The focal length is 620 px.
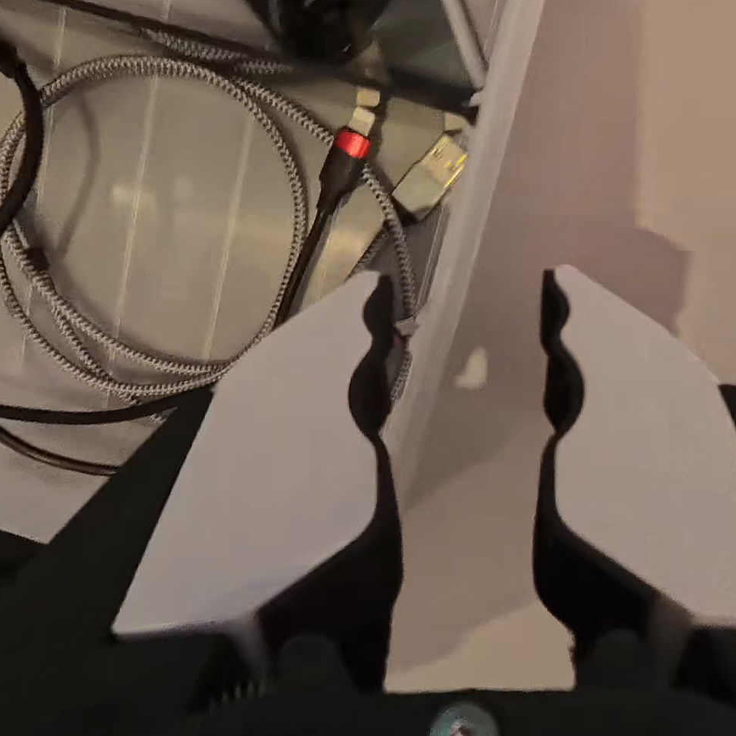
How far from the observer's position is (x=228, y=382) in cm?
10.2

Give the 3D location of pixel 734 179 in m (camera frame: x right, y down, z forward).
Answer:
(0.114, -0.059, 0.169)

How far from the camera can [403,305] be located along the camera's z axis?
206mm

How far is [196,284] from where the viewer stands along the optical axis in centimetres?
22.5

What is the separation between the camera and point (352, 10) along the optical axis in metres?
0.153

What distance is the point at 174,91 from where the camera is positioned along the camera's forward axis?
8.21 inches

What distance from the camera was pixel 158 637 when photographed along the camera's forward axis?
0.069m

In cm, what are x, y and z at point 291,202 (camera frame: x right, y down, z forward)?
(-2.3, -5.7, 20.8)

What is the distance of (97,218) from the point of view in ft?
0.750

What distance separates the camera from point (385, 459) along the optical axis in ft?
0.278
